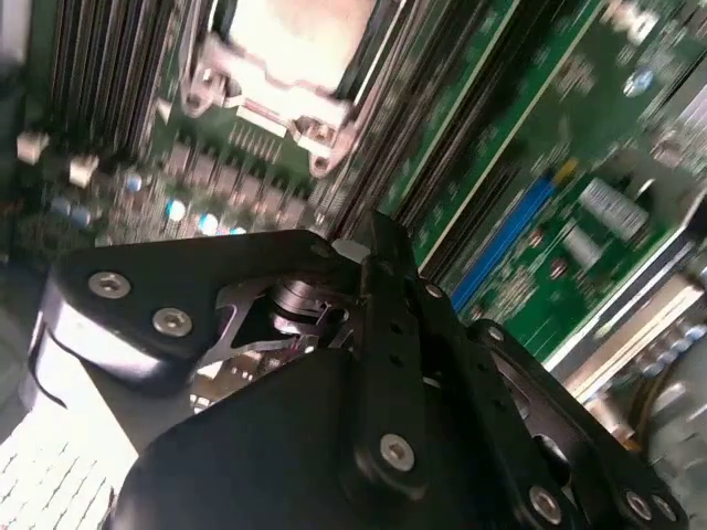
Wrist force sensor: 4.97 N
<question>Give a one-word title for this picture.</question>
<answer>Motherboard</answer>
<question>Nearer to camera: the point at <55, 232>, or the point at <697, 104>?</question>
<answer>point at <697, 104></answer>
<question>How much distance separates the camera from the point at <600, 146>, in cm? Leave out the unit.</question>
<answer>17.6</answer>
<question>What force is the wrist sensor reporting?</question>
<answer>The wrist sensor is reporting 4.97 N.</answer>
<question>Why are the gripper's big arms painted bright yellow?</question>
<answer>The gripper's big arms aren't yellow; they are black.</answer>
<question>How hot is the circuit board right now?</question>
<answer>I can't tell its temperature from a photo.</answer>
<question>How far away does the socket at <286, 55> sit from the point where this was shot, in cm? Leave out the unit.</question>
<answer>15.7</answer>
